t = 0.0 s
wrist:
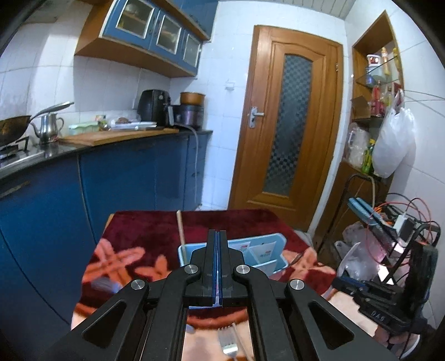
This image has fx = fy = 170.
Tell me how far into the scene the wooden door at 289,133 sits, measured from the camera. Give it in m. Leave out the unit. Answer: 1.31
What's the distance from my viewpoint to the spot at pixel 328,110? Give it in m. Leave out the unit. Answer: 1.14
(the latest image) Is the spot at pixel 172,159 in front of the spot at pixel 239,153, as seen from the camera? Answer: Yep.
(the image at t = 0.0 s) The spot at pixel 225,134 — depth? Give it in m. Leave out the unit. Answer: 1.52
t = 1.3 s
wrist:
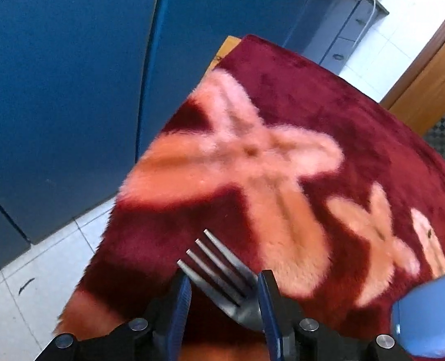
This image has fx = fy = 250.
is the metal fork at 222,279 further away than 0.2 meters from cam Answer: Nope.
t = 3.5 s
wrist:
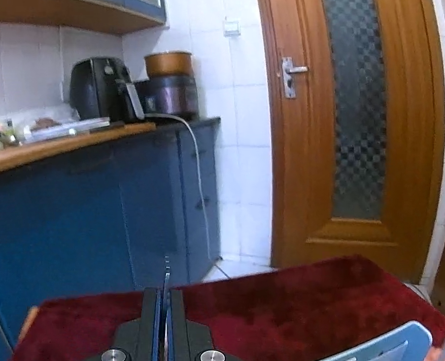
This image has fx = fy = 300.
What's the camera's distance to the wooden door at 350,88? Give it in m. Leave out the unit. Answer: 1.23
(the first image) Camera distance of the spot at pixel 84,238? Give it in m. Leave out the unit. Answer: 0.52
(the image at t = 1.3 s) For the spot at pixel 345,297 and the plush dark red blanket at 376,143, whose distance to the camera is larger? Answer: plush dark red blanket at 376,143
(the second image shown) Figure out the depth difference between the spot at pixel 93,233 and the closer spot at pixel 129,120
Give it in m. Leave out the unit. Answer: 0.11
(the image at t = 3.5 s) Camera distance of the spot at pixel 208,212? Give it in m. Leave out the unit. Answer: 1.48
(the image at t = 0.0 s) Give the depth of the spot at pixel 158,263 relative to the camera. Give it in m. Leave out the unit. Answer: 0.33
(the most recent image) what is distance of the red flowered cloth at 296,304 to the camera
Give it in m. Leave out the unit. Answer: 0.38
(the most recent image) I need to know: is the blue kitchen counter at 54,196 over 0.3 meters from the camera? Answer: Yep.
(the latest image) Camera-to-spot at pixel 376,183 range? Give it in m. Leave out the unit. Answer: 1.30
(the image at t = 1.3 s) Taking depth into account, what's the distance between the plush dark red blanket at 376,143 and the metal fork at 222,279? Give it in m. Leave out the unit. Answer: 0.22
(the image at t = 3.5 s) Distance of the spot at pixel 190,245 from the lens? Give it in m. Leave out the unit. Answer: 1.32
